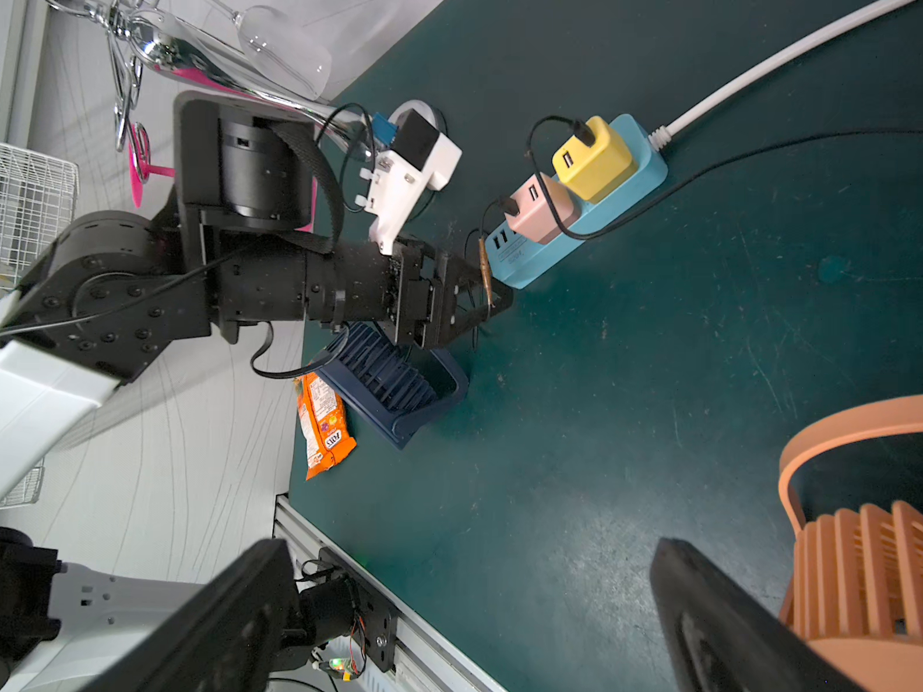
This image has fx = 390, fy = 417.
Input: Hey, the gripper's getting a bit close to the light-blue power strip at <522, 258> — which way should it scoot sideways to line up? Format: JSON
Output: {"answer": "right"}
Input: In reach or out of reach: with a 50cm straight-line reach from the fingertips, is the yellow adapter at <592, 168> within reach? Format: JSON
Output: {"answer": true}
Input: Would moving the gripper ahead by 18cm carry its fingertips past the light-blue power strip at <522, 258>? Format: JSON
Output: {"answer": false}
